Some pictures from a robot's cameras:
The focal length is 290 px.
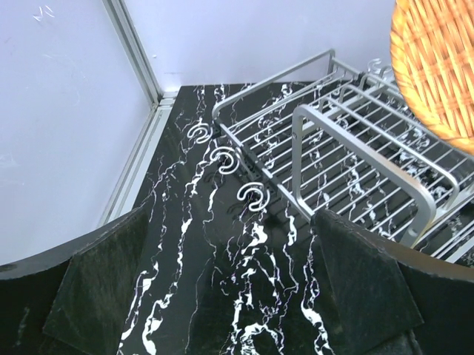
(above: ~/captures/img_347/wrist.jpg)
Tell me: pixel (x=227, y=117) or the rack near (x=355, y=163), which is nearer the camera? rack near (x=355, y=163)
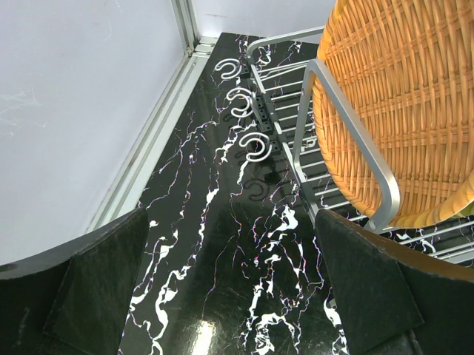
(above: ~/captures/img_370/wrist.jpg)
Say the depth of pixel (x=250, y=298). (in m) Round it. 0.38
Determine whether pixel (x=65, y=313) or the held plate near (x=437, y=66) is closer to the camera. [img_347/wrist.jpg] pixel (x=65, y=313)
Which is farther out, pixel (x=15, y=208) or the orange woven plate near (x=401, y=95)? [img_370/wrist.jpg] pixel (x=15, y=208)
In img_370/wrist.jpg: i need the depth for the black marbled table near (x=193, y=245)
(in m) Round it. 0.42
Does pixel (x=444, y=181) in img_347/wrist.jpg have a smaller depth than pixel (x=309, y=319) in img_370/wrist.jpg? no
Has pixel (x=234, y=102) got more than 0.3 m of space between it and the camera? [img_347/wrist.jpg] yes
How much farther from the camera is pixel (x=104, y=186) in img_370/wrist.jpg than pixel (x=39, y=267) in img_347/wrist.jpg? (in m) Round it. 0.44
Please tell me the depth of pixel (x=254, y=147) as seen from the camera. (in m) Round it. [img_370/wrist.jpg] 0.50
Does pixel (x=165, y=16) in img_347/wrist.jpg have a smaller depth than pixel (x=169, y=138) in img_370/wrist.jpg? no
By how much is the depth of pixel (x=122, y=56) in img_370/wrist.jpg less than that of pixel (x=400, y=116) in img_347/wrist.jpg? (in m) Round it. 0.08
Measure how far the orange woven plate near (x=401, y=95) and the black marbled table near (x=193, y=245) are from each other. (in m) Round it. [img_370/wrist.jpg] 0.33
